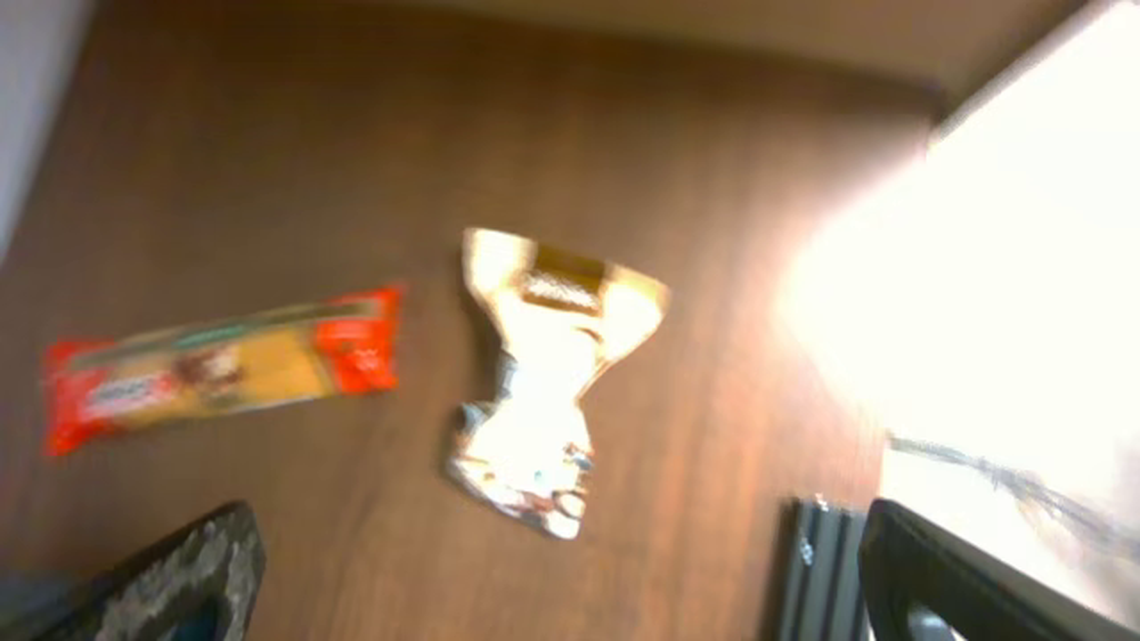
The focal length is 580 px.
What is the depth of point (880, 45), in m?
0.453
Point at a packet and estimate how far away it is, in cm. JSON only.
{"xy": [576, 308], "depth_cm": 44.2}
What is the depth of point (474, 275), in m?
0.458
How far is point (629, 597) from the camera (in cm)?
44.0
